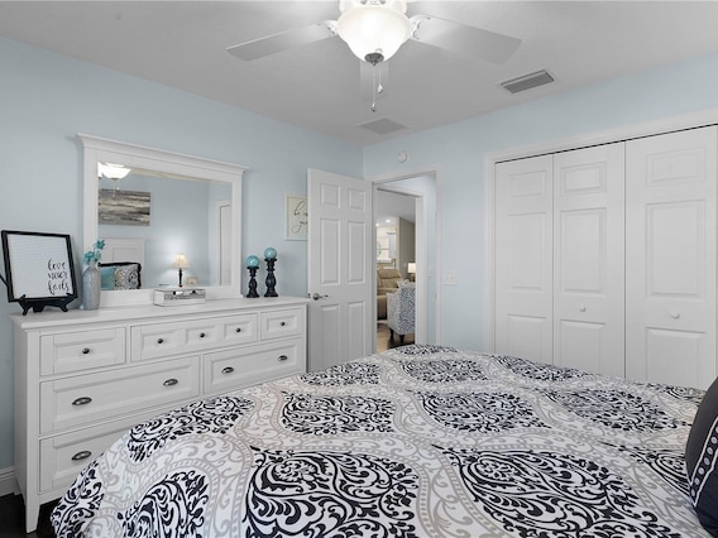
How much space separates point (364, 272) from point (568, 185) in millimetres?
2004

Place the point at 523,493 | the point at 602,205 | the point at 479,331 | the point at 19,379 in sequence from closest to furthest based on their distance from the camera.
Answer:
the point at 523,493, the point at 19,379, the point at 602,205, the point at 479,331

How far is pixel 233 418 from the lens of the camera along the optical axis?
1287mm

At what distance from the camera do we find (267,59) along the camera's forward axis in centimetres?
253

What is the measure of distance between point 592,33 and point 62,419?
3374mm

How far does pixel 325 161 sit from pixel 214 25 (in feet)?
6.25

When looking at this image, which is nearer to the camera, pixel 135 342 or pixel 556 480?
pixel 556 480

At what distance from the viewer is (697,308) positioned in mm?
2415

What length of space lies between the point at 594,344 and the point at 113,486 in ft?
9.44

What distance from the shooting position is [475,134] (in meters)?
3.44

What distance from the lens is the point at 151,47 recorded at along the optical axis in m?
2.42

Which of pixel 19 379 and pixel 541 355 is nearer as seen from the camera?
pixel 19 379

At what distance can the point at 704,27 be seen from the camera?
2.07 meters

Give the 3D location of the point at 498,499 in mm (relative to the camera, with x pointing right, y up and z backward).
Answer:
(290, -477, -838)

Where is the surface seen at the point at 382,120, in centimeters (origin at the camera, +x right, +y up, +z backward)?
(21, 128, -353)

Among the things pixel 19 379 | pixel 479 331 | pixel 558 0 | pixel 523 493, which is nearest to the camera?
pixel 523 493

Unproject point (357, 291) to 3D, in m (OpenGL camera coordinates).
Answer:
(-0.01, -0.22, -4.06)

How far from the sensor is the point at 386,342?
6234mm

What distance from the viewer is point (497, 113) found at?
10.8 feet

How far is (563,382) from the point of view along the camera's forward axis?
1.65 m

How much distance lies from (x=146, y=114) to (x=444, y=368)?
2.58 meters

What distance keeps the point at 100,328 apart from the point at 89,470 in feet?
3.37

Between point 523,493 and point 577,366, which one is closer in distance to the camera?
point 523,493
